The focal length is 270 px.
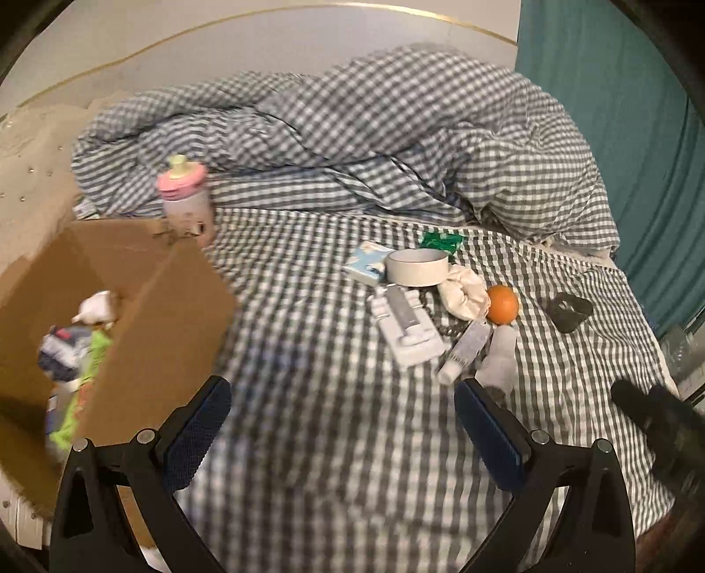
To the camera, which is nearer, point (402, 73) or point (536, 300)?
point (402, 73)

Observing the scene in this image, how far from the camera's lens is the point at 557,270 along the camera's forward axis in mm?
395

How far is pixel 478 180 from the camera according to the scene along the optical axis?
0.374 metres

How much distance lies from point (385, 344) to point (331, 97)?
1.188 ft

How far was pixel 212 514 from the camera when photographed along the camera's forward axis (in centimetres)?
16.7

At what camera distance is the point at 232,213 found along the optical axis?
1.514 ft

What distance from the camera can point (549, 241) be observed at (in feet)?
1.475

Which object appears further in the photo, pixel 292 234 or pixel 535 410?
pixel 292 234

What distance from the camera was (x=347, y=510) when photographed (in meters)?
0.182

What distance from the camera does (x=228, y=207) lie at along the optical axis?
46.0 cm

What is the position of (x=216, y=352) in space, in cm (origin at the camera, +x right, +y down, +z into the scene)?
(-12.2, 5.0, 24.0)

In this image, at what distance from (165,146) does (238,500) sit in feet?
1.968

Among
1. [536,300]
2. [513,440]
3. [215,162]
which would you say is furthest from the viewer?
[215,162]

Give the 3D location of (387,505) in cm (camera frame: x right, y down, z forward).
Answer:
(3.9, 17.8, 18.6)

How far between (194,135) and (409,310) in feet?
1.589

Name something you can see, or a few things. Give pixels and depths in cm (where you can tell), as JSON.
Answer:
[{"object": "beige headboard", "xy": [26, 167]}, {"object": "pink-capped bottle", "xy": [183, 198], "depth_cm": 33.8}, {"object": "bunched checked duvet", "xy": [375, 146], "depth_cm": 39.0}, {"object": "cardboard box", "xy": [149, 318], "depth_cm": 16.4}, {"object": "green packet", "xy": [74, 396]}, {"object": "dark wrapped pack", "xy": [66, 352]}]

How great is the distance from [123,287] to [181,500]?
0.948 feet

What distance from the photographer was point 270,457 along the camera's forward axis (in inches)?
8.42
